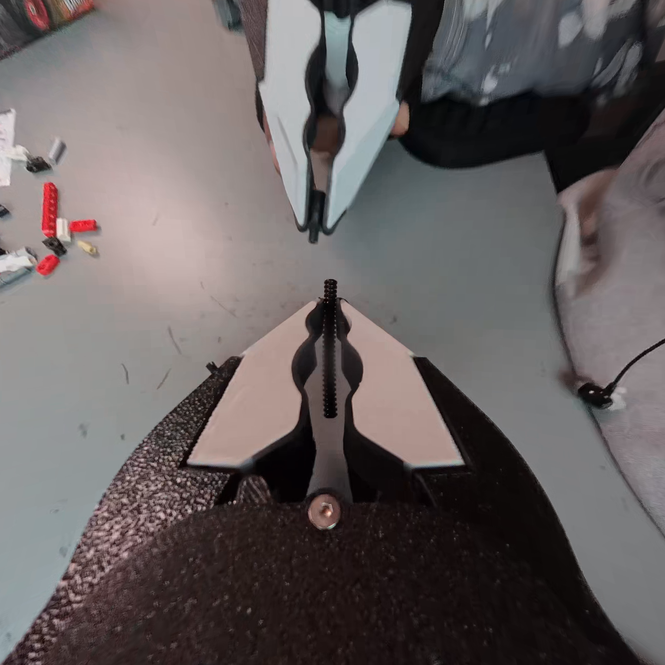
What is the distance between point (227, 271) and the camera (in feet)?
0.659

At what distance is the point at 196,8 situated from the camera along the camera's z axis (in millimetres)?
344

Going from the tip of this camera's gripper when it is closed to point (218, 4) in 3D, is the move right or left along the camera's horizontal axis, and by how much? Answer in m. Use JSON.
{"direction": "left", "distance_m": 0.124}

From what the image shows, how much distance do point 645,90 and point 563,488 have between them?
342 mm

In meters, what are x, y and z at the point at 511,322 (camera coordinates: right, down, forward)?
(0.120, -0.006, 0.187)

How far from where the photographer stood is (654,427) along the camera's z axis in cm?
13.9

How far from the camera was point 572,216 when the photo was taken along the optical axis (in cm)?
21.5

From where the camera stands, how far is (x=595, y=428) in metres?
0.162

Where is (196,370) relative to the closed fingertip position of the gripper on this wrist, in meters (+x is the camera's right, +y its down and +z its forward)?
(-0.084, 0.038, 0.020)

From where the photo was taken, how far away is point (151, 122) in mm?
263

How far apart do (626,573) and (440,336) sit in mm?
143

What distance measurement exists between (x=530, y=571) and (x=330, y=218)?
0.132m

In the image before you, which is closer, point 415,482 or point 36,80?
point 415,482

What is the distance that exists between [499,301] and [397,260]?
76mm

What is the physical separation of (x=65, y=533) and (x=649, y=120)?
517 mm

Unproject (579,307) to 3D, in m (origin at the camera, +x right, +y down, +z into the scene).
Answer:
(0.153, -0.016, 0.173)

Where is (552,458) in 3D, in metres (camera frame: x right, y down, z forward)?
(0.122, 0.070, 0.155)

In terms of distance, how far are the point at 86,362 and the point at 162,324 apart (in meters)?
0.049

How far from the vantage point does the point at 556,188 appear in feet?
0.846

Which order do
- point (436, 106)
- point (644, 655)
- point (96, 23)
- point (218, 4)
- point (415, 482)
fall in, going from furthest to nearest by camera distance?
1. point (96, 23)
2. point (218, 4)
3. point (436, 106)
4. point (644, 655)
5. point (415, 482)

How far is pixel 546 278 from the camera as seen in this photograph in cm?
20.1

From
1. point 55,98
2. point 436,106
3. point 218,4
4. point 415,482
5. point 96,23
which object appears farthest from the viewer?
point 96,23

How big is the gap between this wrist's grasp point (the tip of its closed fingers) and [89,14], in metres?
0.506

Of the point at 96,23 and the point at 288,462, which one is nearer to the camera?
the point at 288,462

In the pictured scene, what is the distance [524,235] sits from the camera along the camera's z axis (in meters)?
0.215

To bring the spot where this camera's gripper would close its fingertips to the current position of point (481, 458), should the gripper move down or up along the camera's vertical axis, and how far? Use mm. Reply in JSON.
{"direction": "down", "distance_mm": 44}

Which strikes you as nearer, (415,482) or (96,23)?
(415,482)
